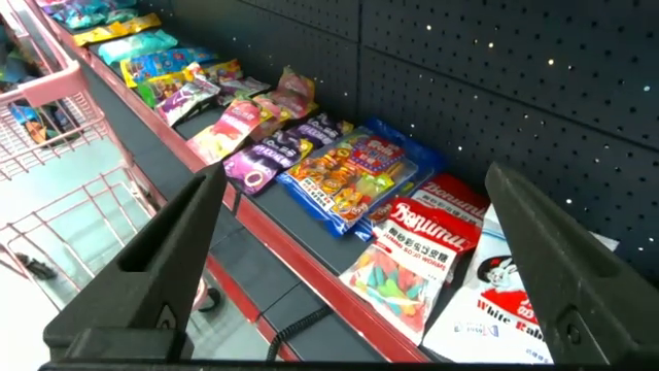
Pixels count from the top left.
How far does the point at [526, 139] lie from the point of view of this shot? No need to be exact. Tell me briefly.
Answer: Depth: 0.48 metres.
When you look at this picture and think about how far things are from the camera, which would you say is nearer, the point at [530, 260] or the point at [67, 277]? Answer in a sentence.
Answer: It's the point at [530, 260].
Of the point at [202, 311] and the point at [481, 172], which lies nearer to the camera? Tell me briefly.
Answer: The point at [481, 172].
I wonder if the point at [58, 300] is further away from the camera than the point at [375, 325]. (Y/N)
Answer: Y
Tell me the distance between the point at [58, 300] and the point at [530, 260]. No need to be exact. Answer in a sentence.
Answer: I'd say 1.24 metres.
